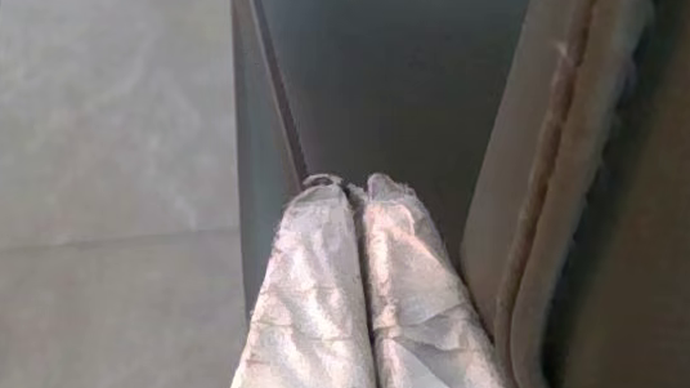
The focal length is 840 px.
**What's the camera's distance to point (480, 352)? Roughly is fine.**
Estimated at 0.10 m.

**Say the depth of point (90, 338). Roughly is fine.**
Maybe 0.92 m.

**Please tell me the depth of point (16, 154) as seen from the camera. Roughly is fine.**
Point (16, 154) sits about 1.13 m away.

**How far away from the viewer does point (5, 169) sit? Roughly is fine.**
Looks like 1.11 m.

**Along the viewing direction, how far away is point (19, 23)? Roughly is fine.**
Point (19, 23) sits about 1.35 m away.

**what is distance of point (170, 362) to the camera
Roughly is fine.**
About 0.90 m from the camera.

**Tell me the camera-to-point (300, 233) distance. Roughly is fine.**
About 0.12 m.

